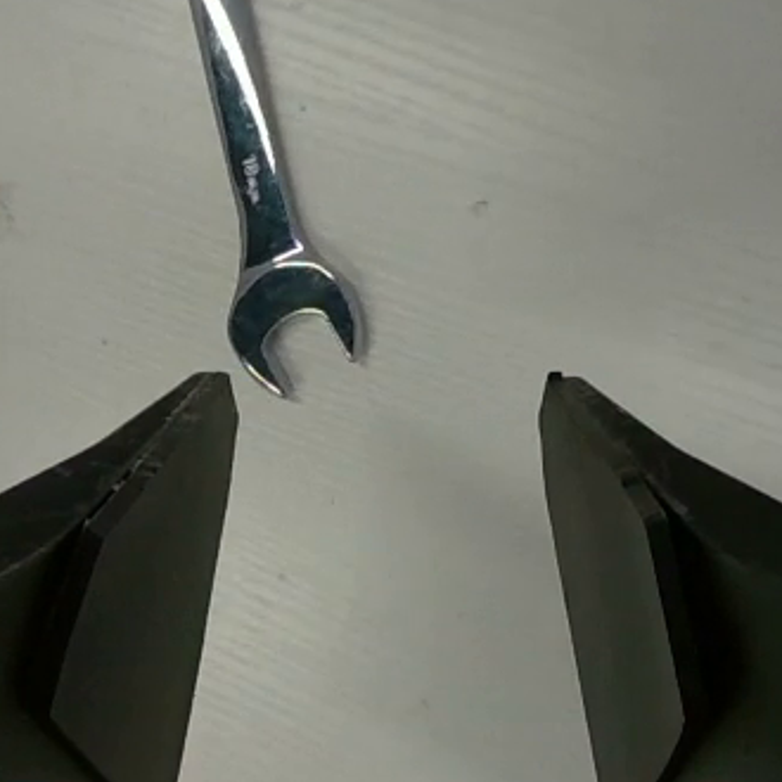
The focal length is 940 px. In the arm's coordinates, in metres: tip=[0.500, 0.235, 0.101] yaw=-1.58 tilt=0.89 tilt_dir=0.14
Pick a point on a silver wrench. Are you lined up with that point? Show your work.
Silver wrench: pixel (287, 280)
Spot straight below the gripper: (454, 352)
Offset right in the picture ≈ -0.043 m
Offset up in the picture ≈ 0.019 m
Picture right, in the arm's axes = (cos(yaw), sin(yaw)) = (cos(-1.58), sin(-1.58)) = (-0.009, -1.000)
Picture up, in the arm's axes = (-sin(yaw), cos(yaw)) = (1.000, -0.009)
Move = offset right * picture right + offset up * picture up = -0.043 * (-0.009, -1.000) + 0.019 * (1.000, -0.009) = (0.019, 0.043) m
New position = tip + move = (0.500, 0.235) + (0.019, 0.043) = (0.519, 0.278) m
Length of the move = sqrt(0.019^2 + 0.043^2) = 0.047 m
Lined up (within 0.02 m)? 0.047 >= 0.02, so no
